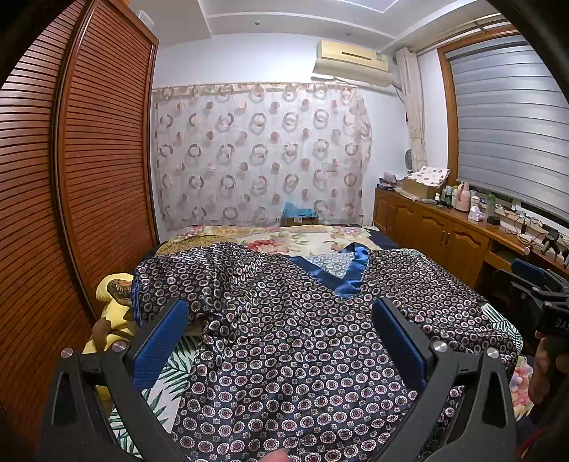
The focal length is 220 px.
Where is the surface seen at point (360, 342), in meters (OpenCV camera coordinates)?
(0.116, 0.146, 0.272)

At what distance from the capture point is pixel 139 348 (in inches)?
2.55

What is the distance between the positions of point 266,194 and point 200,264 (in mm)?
1867

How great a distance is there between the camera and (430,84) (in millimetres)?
1401

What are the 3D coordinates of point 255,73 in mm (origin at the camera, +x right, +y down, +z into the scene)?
(-228, -1644, 1722)

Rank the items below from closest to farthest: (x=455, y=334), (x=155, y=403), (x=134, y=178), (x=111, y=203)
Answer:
1. (x=155, y=403)
2. (x=455, y=334)
3. (x=111, y=203)
4. (x=134, y=178)

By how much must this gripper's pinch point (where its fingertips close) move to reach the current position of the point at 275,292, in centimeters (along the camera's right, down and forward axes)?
(-0.6, 6.6, 27.7)

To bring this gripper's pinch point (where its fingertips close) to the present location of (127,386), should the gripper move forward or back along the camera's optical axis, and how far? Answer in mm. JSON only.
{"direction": "back", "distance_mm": 87}

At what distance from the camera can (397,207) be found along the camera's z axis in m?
1.886

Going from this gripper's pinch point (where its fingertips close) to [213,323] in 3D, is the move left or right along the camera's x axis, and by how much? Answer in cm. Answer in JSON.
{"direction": "left", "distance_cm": 8.4}

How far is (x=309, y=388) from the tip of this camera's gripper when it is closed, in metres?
0.158

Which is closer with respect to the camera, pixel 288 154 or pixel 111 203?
pixel 111 203

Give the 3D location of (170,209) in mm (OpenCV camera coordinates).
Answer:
(-1135, -308, 2102)

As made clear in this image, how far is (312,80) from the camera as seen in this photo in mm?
1784

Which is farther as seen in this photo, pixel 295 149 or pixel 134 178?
pixel 295 149

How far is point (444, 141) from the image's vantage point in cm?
149.6

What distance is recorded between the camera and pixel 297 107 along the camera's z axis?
1.887 m

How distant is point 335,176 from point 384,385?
7.094 ft

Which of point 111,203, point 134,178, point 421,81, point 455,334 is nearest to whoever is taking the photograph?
point 455,334

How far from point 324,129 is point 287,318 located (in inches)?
82.88

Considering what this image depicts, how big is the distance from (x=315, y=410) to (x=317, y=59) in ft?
7.820

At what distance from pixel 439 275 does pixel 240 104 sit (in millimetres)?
2119

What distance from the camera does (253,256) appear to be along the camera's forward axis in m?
0.512

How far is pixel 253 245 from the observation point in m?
1.302

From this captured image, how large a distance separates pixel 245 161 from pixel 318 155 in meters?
0.725

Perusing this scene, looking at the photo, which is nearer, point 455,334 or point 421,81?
point 455,334

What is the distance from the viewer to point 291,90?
71.47 inches
